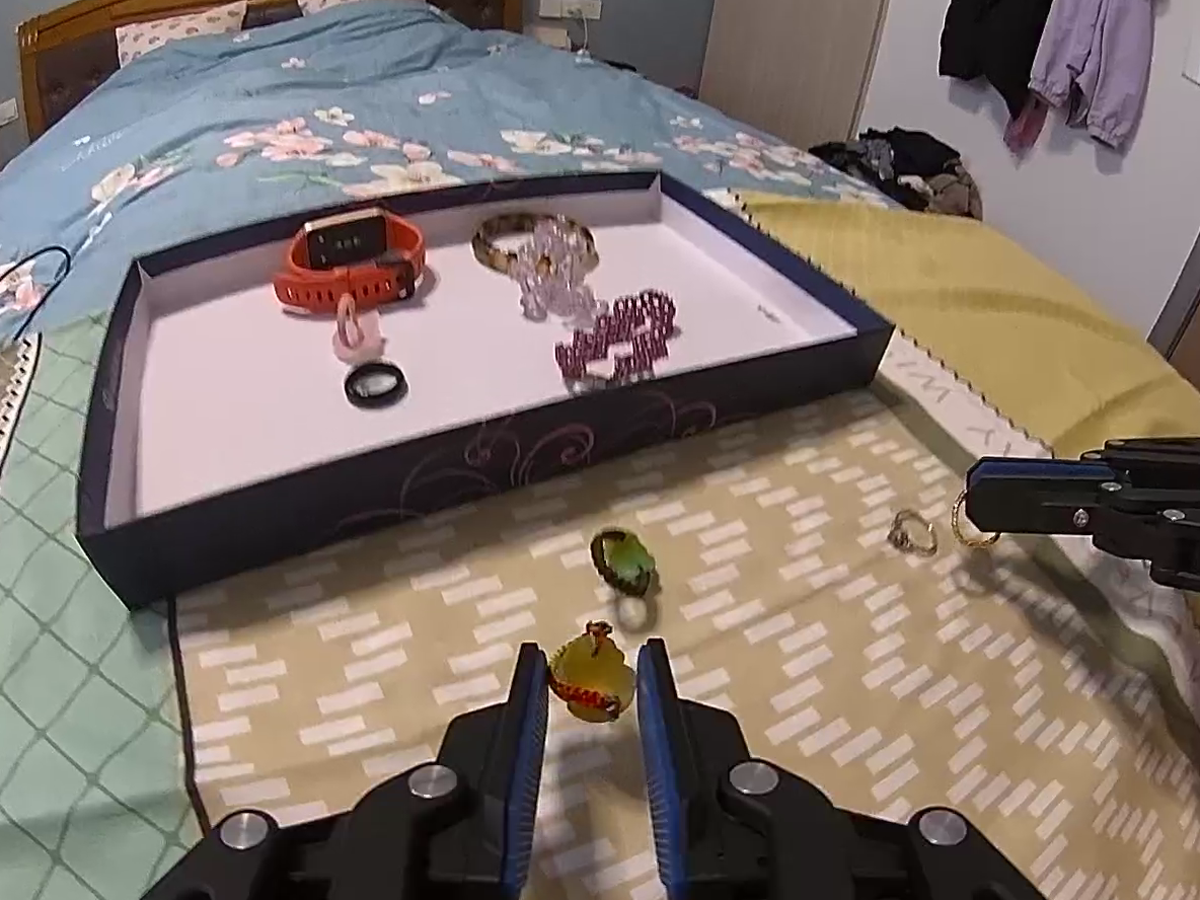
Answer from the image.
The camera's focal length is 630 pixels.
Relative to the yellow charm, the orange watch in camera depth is farther.
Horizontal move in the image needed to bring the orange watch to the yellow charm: right.
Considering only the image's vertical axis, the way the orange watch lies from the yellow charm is up.
